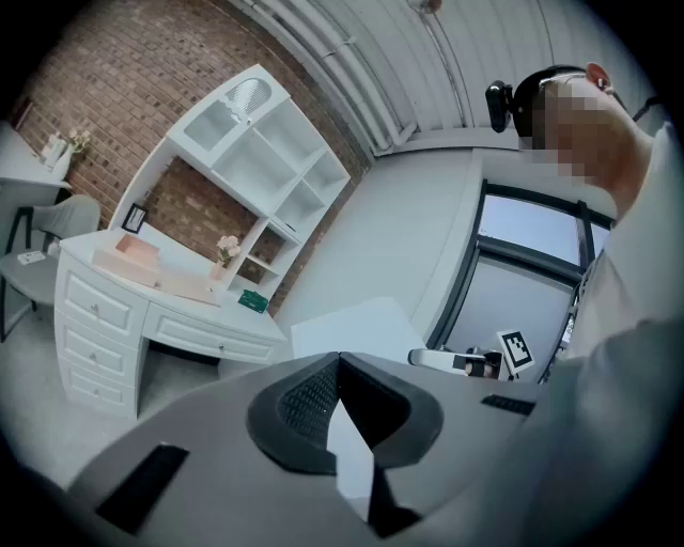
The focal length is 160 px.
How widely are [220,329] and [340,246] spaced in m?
1.053

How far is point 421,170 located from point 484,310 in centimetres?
126.1

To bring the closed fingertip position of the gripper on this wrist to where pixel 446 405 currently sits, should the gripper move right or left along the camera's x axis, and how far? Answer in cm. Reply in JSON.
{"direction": "right", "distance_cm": 3.1}

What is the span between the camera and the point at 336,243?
140.2 cm

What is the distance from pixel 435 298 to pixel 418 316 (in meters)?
0.128

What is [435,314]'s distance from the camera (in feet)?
2.373

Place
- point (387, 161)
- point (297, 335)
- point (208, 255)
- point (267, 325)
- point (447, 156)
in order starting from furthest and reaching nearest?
point (387, 161)
point (447, 156)
point (208, 255)
point (267, 325)
point (297, 335)

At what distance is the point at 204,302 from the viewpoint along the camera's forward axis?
0.564 meters

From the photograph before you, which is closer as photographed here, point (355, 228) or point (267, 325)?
point (267, 325)

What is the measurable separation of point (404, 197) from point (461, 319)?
1021 mm

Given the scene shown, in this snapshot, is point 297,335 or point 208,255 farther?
point 208,255

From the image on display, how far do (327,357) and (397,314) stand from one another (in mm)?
189

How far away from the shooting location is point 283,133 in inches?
36.07

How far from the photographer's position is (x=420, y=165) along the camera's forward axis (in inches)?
49.86

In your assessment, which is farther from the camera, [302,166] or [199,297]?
[302,166]

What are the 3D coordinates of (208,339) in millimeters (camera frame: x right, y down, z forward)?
(-498, 256, 501)

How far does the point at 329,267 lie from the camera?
4.303 feet

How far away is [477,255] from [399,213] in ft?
2.159

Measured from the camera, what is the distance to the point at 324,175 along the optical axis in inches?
48.93

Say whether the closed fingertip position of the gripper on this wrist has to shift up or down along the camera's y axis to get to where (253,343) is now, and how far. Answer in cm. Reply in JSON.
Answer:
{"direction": "down", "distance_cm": 26.5}

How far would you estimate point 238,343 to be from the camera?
1.955 feet

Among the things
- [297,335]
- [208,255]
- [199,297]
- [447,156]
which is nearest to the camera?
[297,335]

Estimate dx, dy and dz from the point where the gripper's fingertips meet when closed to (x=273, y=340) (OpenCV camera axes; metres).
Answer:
(-0.319, 0.270, 0.606)

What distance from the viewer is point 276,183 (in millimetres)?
1030

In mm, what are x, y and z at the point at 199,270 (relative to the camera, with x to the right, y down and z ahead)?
(-863, -15, 827)

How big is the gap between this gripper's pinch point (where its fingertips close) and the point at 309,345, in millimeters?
120

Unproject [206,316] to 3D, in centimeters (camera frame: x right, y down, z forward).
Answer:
(-49.2, 16.4, 49.9)
